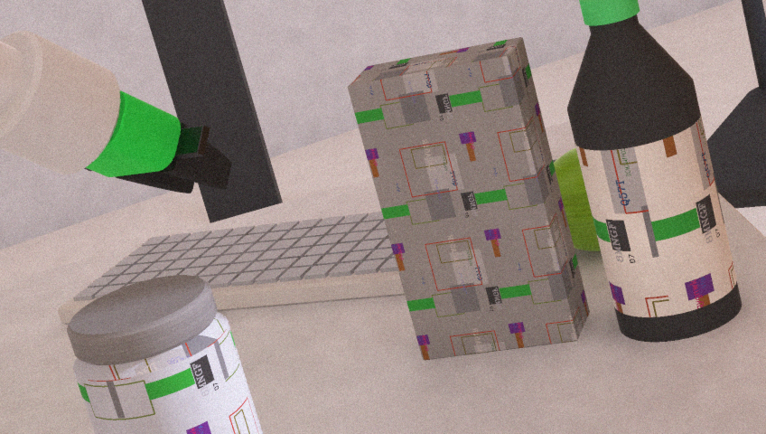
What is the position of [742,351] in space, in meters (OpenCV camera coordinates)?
(0.187, 0.070, 0.941)

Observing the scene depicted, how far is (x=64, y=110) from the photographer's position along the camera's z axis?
1.028 metres

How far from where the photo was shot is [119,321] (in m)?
0.789

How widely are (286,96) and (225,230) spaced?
337.7 centimetres

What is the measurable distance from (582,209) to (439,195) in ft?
0.445

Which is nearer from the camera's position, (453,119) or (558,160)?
(453,119)

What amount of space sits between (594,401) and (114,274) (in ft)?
1.594

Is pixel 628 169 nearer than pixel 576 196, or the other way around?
pixel 628 169

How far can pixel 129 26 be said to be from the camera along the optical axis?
4.535 meters

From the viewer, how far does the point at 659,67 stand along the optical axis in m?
0.945

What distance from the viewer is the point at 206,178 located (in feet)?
3.655

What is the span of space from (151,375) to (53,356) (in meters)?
0.461

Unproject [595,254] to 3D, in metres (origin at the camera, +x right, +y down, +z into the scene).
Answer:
(0.134, 0.024, 1.134)

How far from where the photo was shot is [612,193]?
95.8 centimetres

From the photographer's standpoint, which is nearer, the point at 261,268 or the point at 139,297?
the point at 139,297

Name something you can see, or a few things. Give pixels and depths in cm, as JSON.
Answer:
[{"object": "bottle", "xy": [649, 182], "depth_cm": 94.8}, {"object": "box", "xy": [471, 200], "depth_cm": 99.7}]

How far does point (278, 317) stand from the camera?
117.7 centimetres

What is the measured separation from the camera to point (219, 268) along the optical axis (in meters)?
1.252
